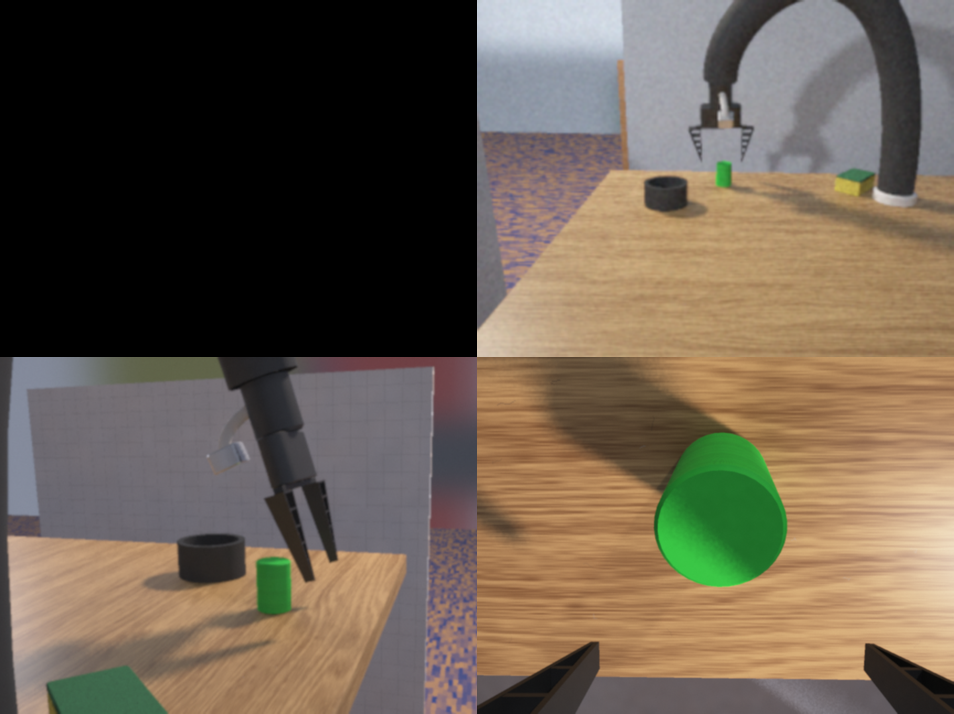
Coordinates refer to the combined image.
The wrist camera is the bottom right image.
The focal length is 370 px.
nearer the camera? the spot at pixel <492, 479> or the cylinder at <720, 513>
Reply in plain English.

The closer one is the cylinder at <720, 513>.

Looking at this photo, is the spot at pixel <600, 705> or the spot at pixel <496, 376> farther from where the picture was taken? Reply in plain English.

The spot at pixel <600, 705> is deeper.

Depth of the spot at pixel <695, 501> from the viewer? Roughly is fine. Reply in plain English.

0.10 metres from the camera.

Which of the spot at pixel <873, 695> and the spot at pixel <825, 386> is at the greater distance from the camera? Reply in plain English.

I'd go with the spot at pixel <873, 695>.

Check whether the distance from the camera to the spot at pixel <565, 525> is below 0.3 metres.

yes

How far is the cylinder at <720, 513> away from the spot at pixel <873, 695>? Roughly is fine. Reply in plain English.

~0.54 metres

